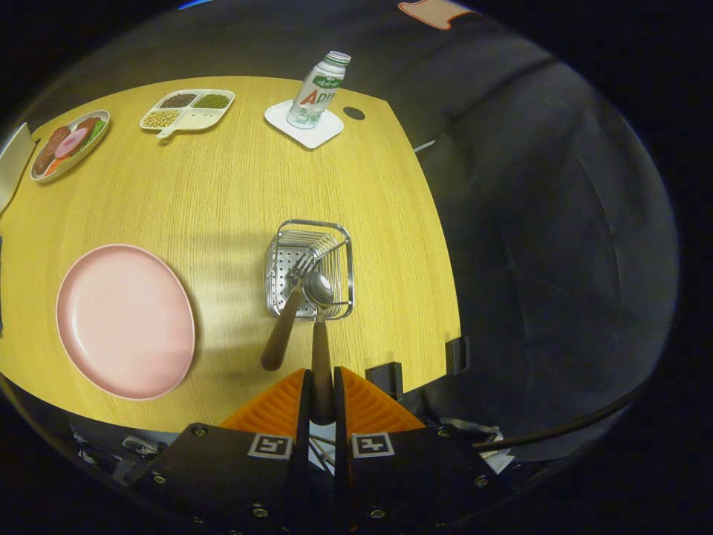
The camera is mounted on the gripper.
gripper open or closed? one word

Closed

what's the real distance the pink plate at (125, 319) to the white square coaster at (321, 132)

49.0 cm

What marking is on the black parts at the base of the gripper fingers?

Each has a small black-and-white square-patterned tag.

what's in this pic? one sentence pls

A wrist-camera view of a light wood-grain table with dishes of food, a plate, a bottle and a metal basket of cutlery, with gripper jaws at the bottom edge.

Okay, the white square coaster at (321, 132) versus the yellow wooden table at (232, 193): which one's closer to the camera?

The yellow wooden table

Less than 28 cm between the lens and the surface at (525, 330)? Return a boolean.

False

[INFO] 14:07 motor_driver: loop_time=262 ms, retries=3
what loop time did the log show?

262 ms

